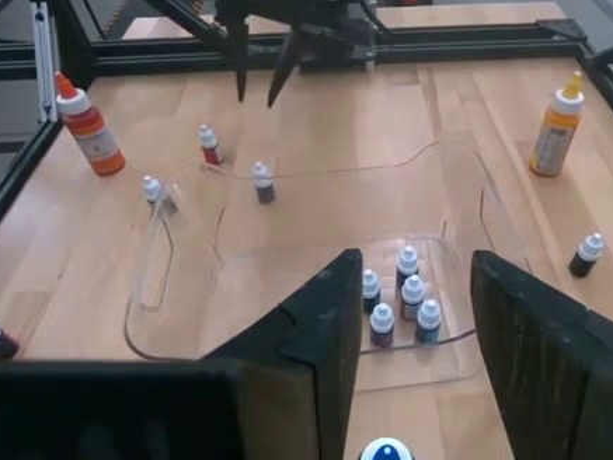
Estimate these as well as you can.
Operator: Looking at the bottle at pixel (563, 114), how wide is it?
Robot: ~3.3 cm.
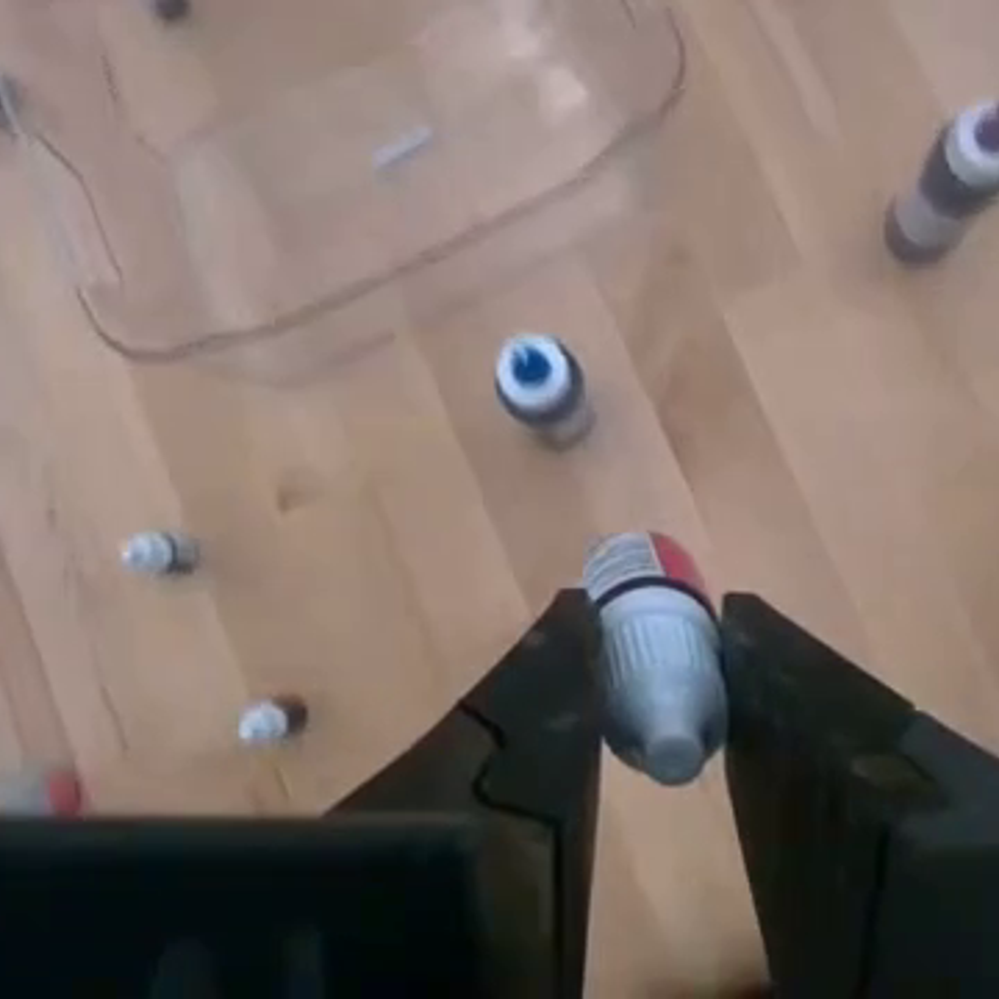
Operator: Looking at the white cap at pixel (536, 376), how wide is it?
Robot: ~2.9 cm.
